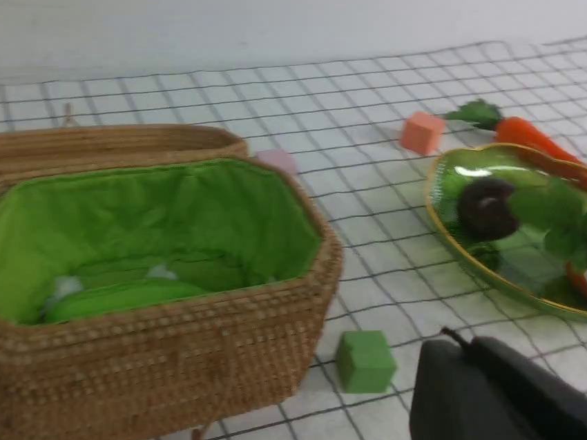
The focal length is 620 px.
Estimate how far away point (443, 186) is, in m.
0.688
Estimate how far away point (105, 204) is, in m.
0.494
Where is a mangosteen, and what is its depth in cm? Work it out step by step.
Position in the image: (487, 220)
Endpoints: (483, 178), (491, 241)
Apparent span = √((491 − 483)² + (241 − 178)²) = 64 px
Actual span ≈ 6.2 cm
Depth = focal length × actual span ÷ apparent span = 620 × 6.2 ÷ 64 = 60.1 cm
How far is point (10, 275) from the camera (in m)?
0.484
